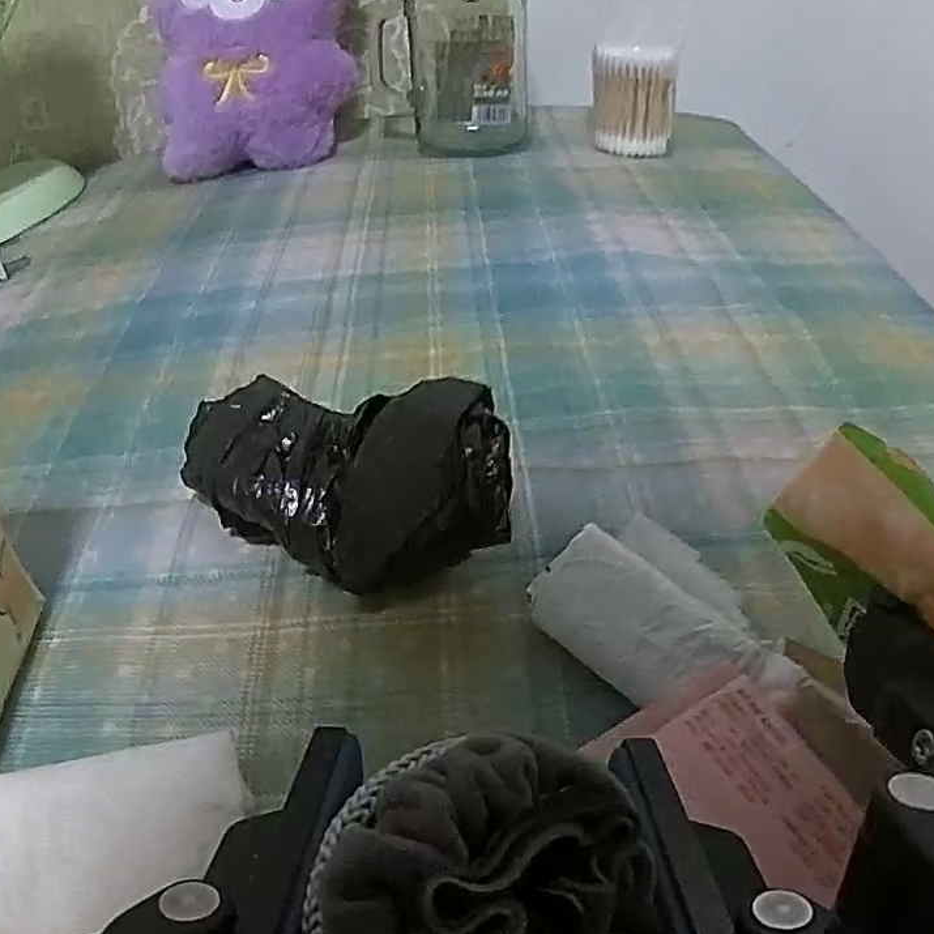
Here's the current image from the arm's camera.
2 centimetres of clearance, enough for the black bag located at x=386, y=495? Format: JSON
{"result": false}
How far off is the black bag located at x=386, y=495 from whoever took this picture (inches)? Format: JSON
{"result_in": 7.2}
